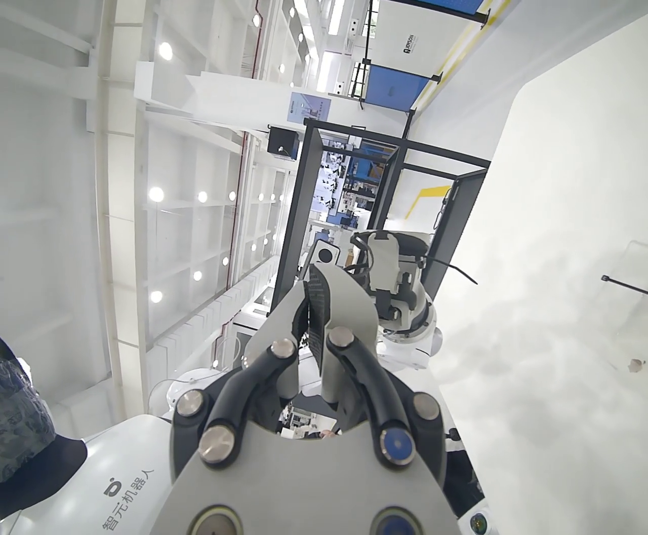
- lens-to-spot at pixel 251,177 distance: 4.6m
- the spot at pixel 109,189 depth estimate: 2.5m
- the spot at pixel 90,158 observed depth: 2.4m
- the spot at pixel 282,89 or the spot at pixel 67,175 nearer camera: the spot at pixel 67,175
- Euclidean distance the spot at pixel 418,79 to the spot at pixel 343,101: 1.1m
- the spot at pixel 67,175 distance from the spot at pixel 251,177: 2.7m
